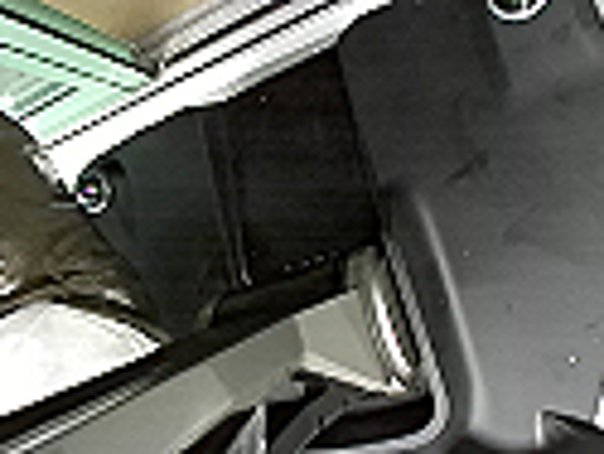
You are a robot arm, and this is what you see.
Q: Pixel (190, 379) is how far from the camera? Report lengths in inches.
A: About 6.8 in.
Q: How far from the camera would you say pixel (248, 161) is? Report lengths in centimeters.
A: About 49.3 cm.
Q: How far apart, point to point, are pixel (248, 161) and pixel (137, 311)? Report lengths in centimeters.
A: About 21.8 cm.
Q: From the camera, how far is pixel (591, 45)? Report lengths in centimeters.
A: About 34.2 cm.
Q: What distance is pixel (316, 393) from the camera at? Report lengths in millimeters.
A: About 272 mm.
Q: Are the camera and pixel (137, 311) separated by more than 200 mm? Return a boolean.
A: True
